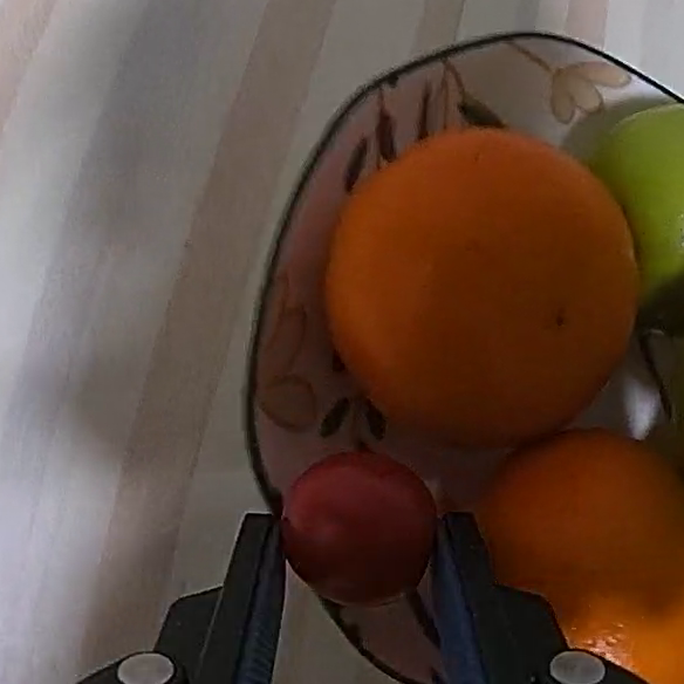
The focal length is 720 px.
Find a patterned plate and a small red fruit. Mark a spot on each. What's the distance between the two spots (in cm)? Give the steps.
Patterned plate: pixel (282, 357), depth ≈ 13.3 cm
Small red fruit: pixel (362, 528), depth ≈ 10.8 cm
Gap across the image ≈ 3.0 cm
Depth gap = 13.3 − 10.8 = 2.5 cm
Straight-line distance = √(gap across the image² + depth gap²) = √(3.0² + 2.5²) = 3.9 cm
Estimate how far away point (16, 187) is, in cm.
14.3
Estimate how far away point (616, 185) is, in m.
0.141
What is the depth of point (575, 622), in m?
0.110
